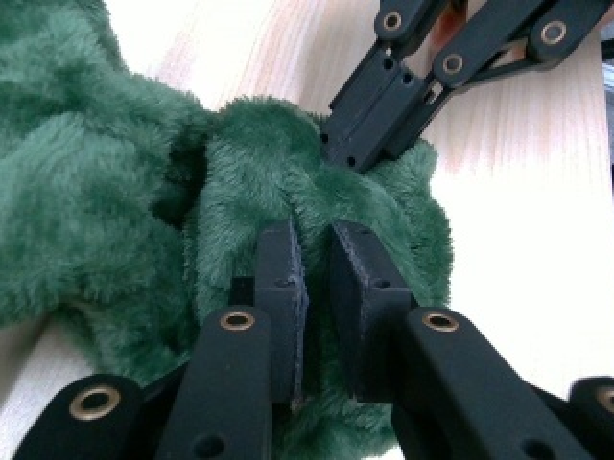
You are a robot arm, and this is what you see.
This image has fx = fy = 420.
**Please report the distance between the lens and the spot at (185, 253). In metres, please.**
Maybe 0.104 metres.

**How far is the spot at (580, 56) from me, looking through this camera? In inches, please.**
Estimated at 8.3 inches.

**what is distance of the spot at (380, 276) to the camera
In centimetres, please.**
The spot at (380, 276) sits about 7.9 centimetres away.

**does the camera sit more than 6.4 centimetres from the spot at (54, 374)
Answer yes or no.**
yes

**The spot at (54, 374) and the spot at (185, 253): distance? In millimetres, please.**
Around 54 millimetres, point to point.

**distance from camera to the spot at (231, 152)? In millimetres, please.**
98 millimetres, roughly.

